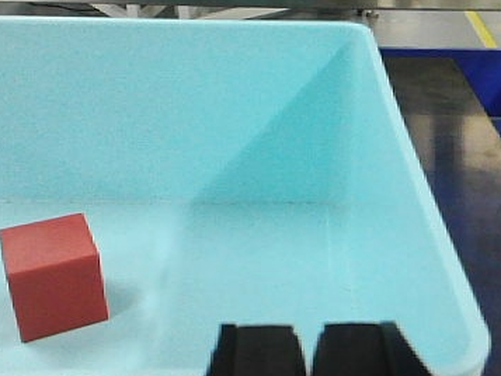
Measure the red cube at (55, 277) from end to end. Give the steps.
Physical size ~ 4.7 cm
Opposite edges: (41, 221), (69, 330)
Apparent size = sqrt((69 - 41)**2 + (330 - 221)**2) = 113 px
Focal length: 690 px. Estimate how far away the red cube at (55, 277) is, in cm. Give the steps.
Depth = focal length * physical size / apparent size = 690 * 4.7 / 113 = 28.7 cm
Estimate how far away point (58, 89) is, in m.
0.349
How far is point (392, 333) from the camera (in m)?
0.109
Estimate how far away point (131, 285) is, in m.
0.317
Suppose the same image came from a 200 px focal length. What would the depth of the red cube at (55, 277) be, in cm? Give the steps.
Depth = focal length * physical size / apparent size = 200 * 4.7 / 113 = 8.3 cm
